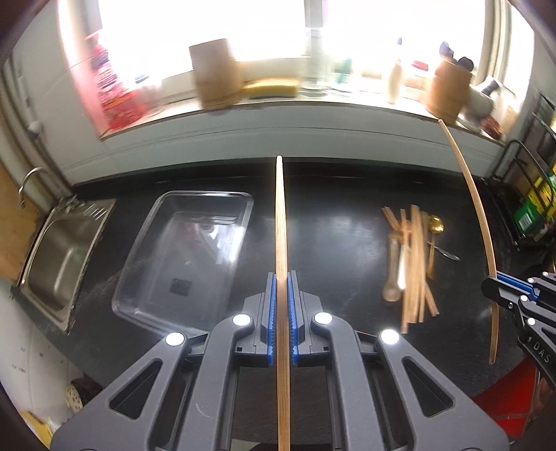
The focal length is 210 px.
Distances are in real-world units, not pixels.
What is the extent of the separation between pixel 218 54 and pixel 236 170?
261mm

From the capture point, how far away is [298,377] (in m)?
0.240

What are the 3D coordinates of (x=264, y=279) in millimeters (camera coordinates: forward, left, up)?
(334, 22, -87)

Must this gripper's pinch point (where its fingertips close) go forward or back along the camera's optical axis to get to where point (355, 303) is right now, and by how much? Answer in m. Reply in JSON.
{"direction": "forward", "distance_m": 0.168}

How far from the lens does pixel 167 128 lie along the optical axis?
39.0cm

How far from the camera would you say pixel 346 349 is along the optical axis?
6.1 cm

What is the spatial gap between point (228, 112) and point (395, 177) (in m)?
0.400

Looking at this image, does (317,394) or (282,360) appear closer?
(282,360)

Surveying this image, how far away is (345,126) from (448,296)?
14.98 inches

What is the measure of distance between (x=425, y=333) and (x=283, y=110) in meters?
0.465

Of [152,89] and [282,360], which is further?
[152,89]

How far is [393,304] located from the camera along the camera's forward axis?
288mm

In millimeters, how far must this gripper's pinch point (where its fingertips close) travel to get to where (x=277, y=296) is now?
20

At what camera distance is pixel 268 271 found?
341 mm

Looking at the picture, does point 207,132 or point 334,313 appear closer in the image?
point 334,313

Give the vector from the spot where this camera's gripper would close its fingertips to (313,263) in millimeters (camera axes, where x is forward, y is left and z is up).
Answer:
(213, -58, -28)

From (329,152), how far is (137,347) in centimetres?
53.3

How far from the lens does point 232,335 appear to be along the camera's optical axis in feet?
0.227

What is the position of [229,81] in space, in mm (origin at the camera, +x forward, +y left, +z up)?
(313, 89, 259)

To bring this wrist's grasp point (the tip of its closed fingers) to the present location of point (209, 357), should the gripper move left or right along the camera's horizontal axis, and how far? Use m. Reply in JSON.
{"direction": "left", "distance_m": 0.022}

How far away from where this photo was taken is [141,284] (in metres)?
0.326

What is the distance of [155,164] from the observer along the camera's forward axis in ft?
1.544

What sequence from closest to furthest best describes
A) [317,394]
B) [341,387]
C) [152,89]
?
[341,387], [317,394], [152,89]

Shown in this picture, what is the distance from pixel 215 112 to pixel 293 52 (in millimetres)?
201

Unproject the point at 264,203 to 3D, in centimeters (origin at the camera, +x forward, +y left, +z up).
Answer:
(42.9, 2.7, 4.4)

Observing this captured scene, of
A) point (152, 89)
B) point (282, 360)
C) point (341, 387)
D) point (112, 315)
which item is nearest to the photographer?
point (341, 387)

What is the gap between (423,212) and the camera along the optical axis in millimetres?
379
